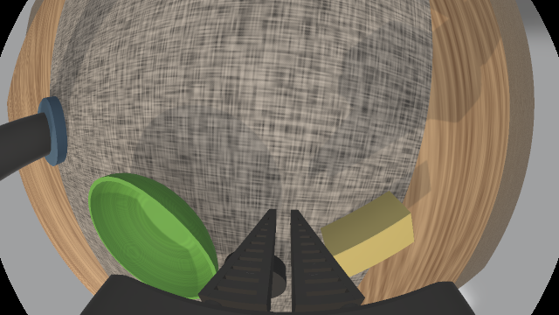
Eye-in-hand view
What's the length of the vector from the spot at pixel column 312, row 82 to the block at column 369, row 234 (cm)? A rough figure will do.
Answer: Approximately 10 cm
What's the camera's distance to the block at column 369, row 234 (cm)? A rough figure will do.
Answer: Approximately 10 cm
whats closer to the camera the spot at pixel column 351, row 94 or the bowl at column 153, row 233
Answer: The spot at pixel column 351, row 94
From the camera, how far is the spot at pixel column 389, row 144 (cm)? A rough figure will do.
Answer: Approximately 11 cm
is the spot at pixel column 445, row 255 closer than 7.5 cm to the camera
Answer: No
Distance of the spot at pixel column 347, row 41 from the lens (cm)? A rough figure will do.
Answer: Approximately 9 cm
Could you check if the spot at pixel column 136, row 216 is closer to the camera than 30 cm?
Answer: Yes
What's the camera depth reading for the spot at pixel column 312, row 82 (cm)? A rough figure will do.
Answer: Approximately 10 cm
